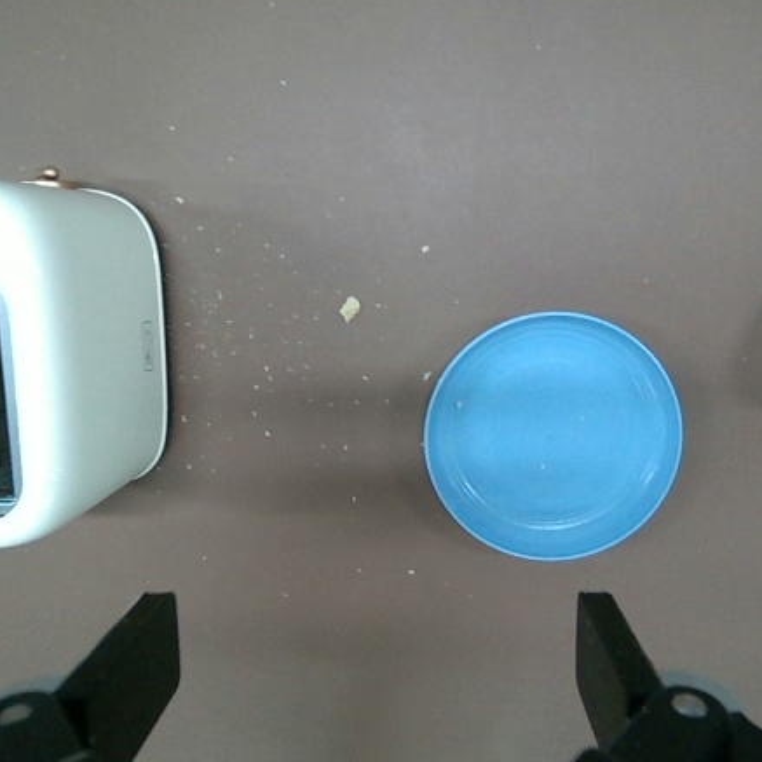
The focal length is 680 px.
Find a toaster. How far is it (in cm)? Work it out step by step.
Location: (16, 394)
Opposite edges: (13, 182), (13, 544)
Span in the image = 544 − 182 = 362 px
Actual span ≈ 21.4 cm
Distance from the camera = focal length × actual span ÷ span in the image = 680 × 21.4 ÷ 362 = 40.2 cm
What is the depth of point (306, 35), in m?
0.505
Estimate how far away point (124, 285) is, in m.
0.467
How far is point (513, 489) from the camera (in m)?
0.547
